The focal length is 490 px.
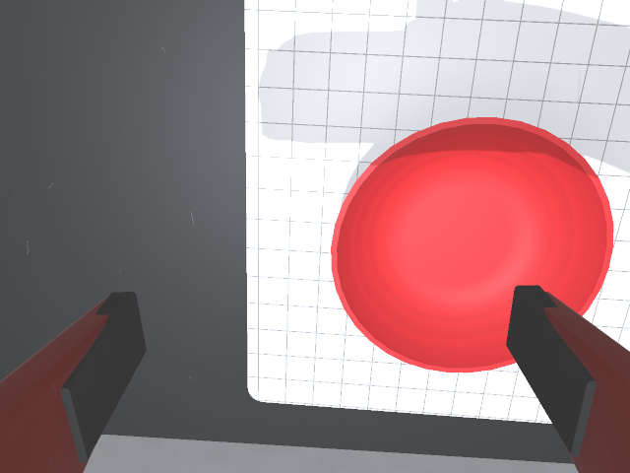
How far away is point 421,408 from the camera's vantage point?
0.32m

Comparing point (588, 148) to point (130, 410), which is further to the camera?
point (130, 410)

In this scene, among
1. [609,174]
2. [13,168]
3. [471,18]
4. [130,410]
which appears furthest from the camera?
[130,410]

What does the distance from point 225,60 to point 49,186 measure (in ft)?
0.41

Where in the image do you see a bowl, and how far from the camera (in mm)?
[468, 239], 271 mm

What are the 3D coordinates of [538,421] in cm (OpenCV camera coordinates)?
(14.3, 11.8, 31.6)

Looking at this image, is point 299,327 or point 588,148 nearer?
point 588,148

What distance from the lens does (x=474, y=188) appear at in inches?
10.25

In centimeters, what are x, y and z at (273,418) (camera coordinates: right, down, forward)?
(-2.8, 12.2, 33.1)

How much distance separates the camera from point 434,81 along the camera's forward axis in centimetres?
24.6

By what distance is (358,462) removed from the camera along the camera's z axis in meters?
0.77

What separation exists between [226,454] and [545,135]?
0.72 m

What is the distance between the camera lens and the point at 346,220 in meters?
0.25

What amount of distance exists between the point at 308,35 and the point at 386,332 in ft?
0.52

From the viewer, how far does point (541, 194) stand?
0.25 meters

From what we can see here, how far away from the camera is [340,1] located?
23.6cm

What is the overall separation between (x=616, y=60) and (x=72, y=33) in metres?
0.27

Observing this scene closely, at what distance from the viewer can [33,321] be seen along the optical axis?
31.5 cm
